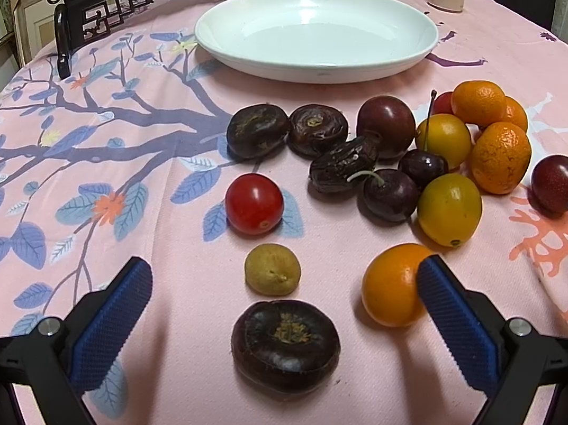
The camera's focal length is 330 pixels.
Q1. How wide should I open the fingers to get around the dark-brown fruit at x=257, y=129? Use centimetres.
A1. 4.1 centimetres.

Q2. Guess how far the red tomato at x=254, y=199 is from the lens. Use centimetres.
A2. 15.9 centimetres.

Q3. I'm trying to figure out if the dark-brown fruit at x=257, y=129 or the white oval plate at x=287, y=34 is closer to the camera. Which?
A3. The dark-brown fruit.

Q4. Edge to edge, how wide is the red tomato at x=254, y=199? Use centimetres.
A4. 2.9 centimetres.

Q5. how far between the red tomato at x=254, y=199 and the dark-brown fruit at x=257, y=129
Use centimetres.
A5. 5.5 centimetres.

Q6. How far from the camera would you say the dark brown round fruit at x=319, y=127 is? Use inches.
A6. 8.1 inches.

